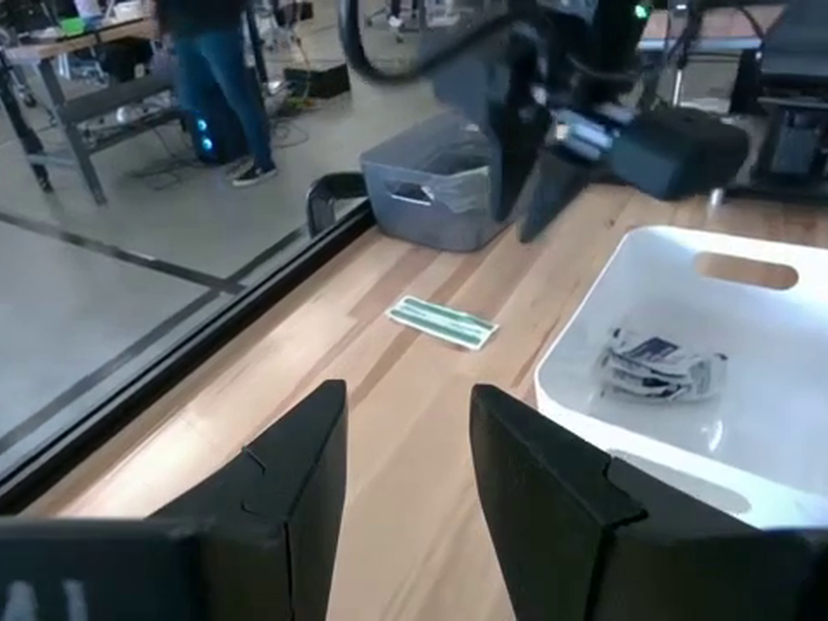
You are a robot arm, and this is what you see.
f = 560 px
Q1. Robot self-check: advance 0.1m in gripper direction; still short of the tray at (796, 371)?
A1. Yes.

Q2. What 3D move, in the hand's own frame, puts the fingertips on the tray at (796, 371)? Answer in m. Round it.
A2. 0.25m to the right, then 0.09m down, then 0.21m forward.

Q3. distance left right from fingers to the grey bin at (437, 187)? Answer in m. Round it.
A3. 0.05m to the right.

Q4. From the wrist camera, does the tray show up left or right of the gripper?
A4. Right.

